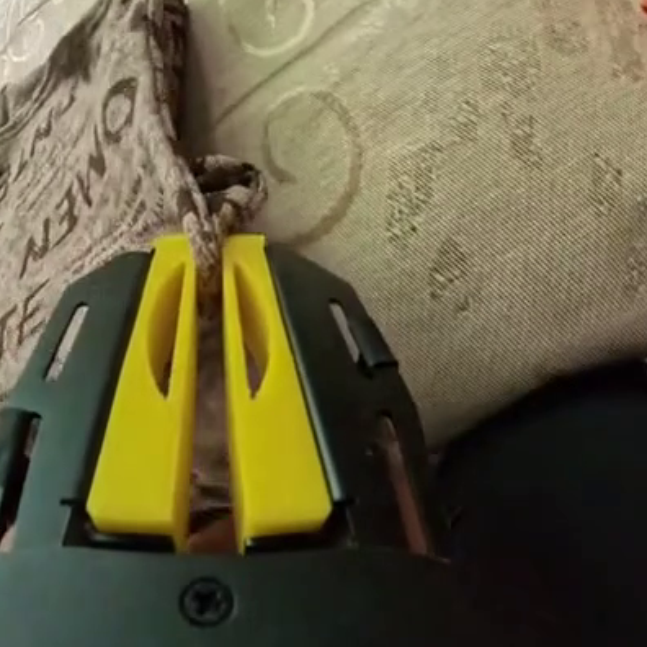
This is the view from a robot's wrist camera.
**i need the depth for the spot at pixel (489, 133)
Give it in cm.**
21.3

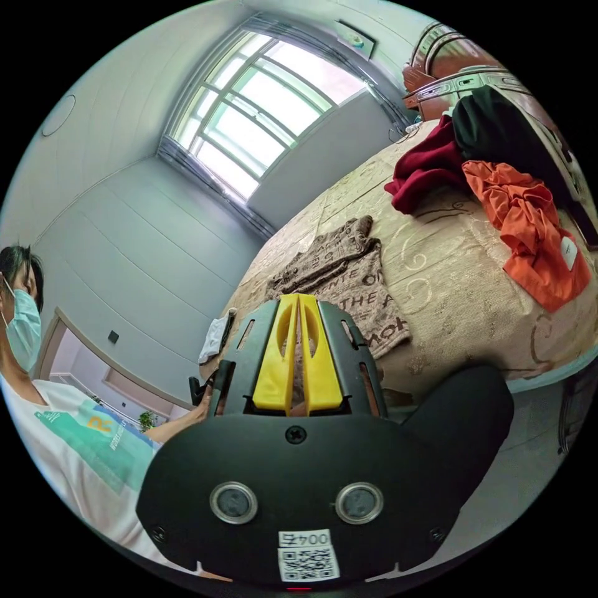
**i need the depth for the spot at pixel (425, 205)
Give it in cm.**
48.6

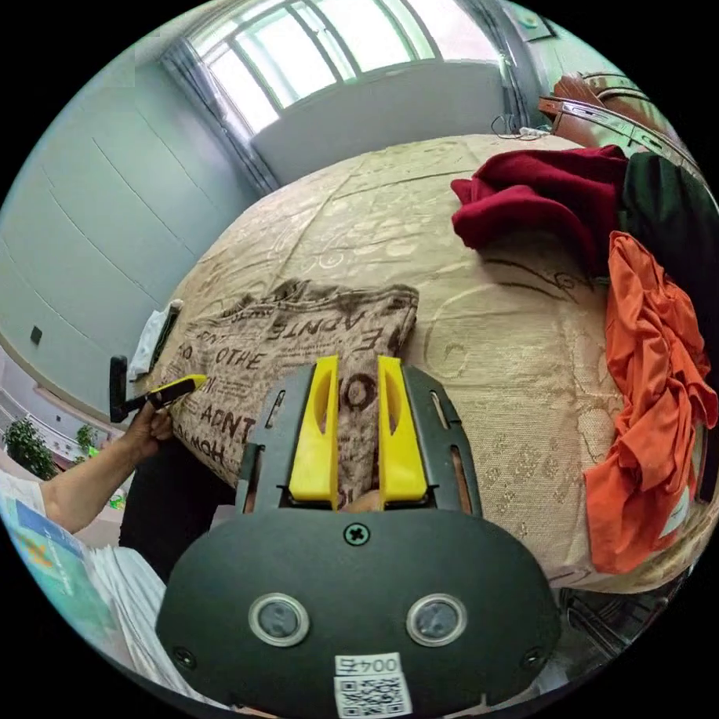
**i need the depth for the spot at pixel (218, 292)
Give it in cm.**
81.1

